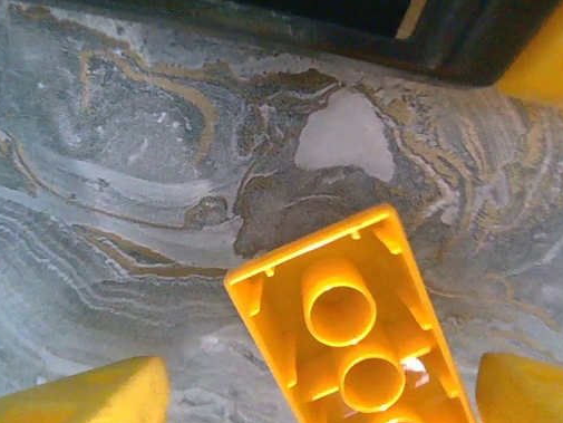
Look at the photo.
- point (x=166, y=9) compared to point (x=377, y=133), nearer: Point (x=166, y=9).
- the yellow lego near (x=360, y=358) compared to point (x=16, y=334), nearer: The yellow lego near (x=360, y=358).
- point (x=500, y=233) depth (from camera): 0.098 m.
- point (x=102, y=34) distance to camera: 0.087 m.
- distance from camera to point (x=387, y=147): 0.093 m.
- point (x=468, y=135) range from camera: 0.092 m.
